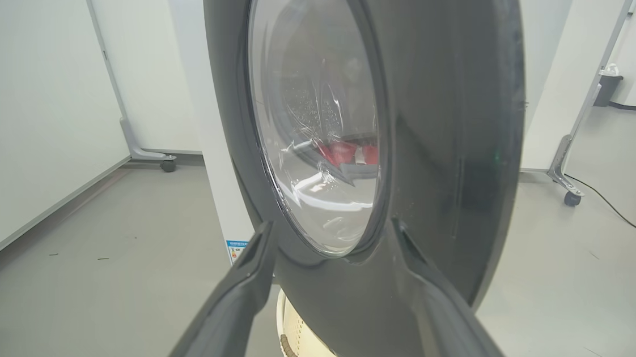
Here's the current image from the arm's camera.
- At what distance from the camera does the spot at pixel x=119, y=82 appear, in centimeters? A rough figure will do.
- 98 centimetres
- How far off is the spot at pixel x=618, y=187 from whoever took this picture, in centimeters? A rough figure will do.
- 104 centimetres
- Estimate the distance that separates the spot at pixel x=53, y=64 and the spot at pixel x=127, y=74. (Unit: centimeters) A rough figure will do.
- 22 centimetres
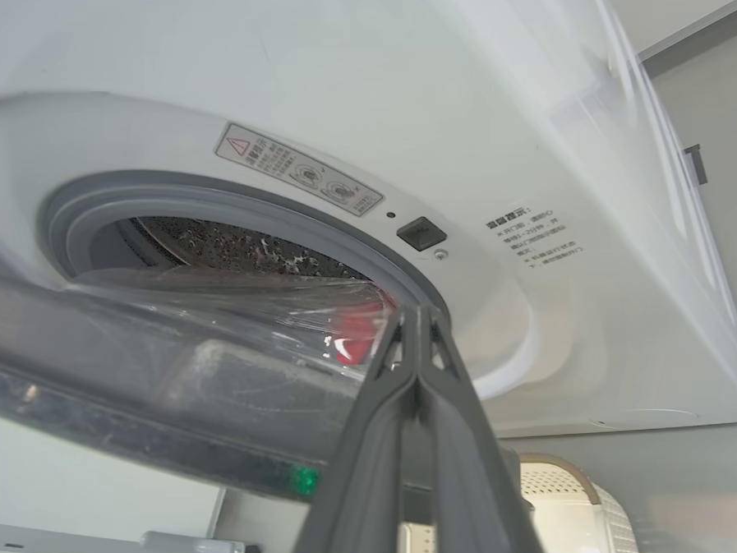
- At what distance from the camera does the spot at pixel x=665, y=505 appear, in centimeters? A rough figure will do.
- 42 centimetres
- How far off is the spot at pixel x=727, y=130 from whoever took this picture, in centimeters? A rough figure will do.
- 61 centimetres
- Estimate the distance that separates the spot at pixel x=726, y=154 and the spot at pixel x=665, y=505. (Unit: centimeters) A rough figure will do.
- 53 centimetres
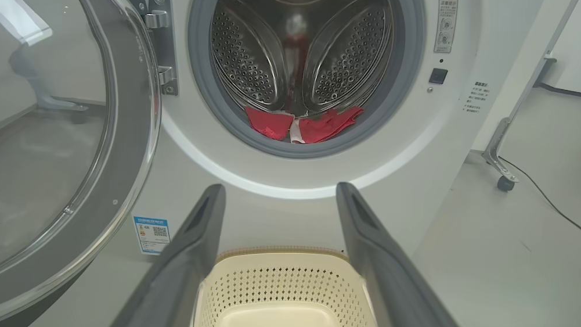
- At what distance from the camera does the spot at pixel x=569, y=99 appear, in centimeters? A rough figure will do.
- 232 centimetres
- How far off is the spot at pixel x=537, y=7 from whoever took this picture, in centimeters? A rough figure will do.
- 33 centimetres
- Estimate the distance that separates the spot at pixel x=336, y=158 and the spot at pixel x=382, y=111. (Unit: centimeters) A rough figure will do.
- 10 centimetres
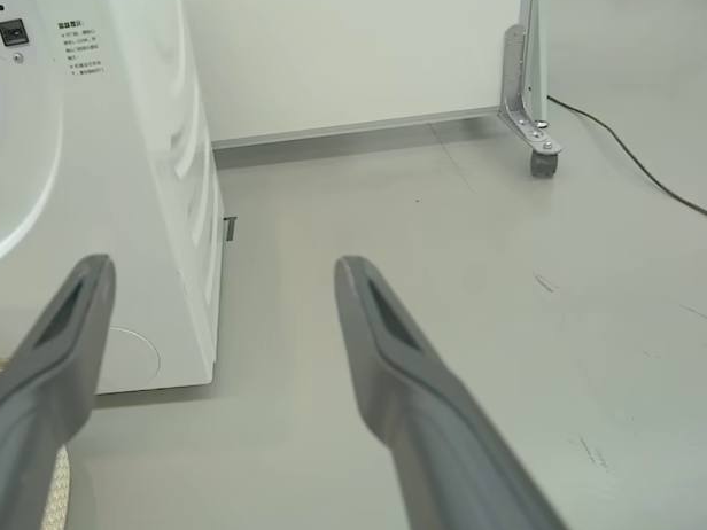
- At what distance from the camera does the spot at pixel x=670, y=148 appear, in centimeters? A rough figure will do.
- 108 centimetres
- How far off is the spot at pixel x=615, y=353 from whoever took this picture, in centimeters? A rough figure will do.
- 71 centimetres
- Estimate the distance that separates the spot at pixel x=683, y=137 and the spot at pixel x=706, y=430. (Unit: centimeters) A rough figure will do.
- 65 centimetres
